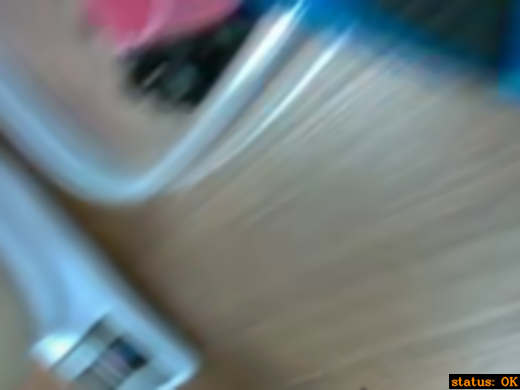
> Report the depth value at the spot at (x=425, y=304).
22.6 cm
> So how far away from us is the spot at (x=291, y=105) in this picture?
21.8 cm
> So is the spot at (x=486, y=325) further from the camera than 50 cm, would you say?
no
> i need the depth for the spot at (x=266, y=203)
25.6 cm
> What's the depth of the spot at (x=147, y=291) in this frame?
37.0 cm
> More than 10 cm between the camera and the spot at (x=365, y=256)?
yes
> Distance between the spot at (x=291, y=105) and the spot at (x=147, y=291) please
19.3 cm
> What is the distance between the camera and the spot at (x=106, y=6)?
16.5 cm
